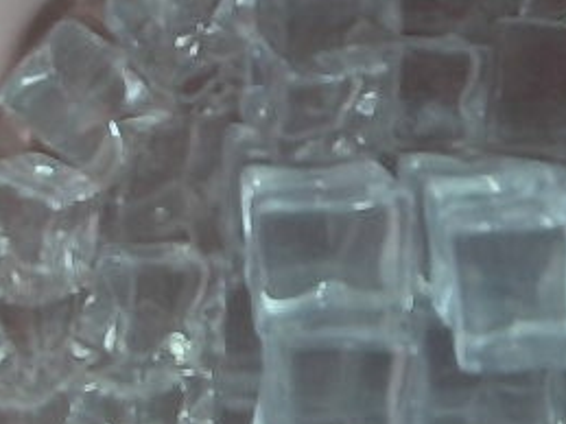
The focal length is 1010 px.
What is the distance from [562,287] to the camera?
0.494 ft

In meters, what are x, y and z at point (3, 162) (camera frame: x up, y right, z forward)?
(0.008, -0.046, 0.163)

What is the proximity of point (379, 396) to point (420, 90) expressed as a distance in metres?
0.05

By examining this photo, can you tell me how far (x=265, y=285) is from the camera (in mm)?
160

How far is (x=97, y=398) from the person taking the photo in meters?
0.17

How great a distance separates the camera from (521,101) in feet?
0.54

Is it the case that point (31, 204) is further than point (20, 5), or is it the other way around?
point (31, 204)

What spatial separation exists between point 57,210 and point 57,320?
0.76 inches

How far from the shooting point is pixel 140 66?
16.0cm

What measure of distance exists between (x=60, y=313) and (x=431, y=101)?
7.1 cm

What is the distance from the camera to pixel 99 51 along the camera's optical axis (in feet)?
0.52

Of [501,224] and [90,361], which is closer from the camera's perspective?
[501,224]

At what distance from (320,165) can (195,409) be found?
0.05 metres

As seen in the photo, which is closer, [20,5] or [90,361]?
[20,5]

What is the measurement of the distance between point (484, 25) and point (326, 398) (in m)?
0.07

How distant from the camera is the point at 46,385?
174 millimetres

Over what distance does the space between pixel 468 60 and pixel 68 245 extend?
73 millimetres

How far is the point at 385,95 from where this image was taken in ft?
0.54

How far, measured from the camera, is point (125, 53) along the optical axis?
0.16 meters

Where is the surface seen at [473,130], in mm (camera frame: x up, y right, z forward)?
(13, 31, 165)

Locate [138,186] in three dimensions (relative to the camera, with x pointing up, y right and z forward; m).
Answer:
(0.004, -0.024, 0.168)
